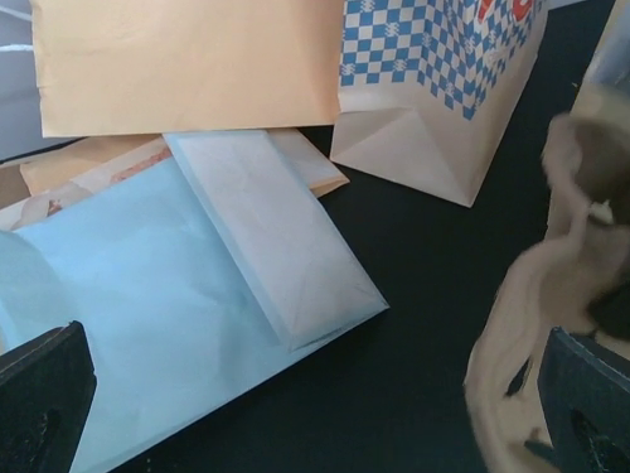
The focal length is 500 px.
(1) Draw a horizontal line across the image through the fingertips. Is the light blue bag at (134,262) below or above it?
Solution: Above
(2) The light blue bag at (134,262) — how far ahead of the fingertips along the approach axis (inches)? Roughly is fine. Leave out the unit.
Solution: 10
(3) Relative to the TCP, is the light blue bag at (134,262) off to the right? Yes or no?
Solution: No
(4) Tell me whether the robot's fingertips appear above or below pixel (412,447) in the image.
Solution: Above
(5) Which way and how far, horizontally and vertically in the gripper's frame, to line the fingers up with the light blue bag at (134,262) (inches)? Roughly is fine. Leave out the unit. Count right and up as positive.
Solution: -6, -6
